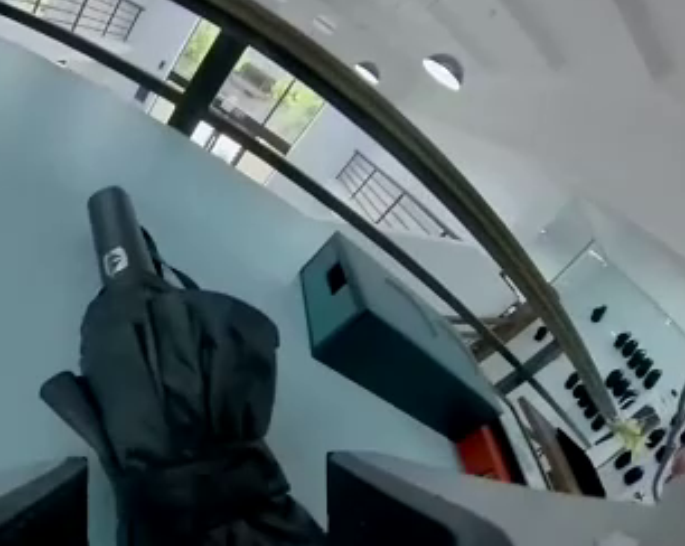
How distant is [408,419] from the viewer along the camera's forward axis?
35.1cm

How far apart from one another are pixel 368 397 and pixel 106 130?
0.432m

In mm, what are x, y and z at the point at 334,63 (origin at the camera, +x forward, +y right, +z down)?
(625, 9, -400)

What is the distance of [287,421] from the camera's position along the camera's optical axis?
0.217 m

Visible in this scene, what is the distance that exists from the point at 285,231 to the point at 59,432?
426 mm

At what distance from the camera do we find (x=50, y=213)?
0.174m

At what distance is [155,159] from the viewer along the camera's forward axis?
0.372 m

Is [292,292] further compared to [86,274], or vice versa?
[292,292]

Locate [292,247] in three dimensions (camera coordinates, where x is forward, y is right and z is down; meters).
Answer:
(0.471, -0.068, -0.036)

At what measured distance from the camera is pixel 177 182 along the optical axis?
36.9 cm

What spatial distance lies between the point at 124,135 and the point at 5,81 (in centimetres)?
17.5

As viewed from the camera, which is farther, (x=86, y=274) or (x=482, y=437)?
(x=482, y=437)

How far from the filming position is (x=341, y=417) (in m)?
0.268

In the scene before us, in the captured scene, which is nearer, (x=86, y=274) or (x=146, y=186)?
(x=86, y=274)

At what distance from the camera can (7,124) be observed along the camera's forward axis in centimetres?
20.1

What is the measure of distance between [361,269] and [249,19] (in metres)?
0.528

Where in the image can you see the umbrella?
(202, 401)

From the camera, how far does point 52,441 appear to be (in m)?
0.091
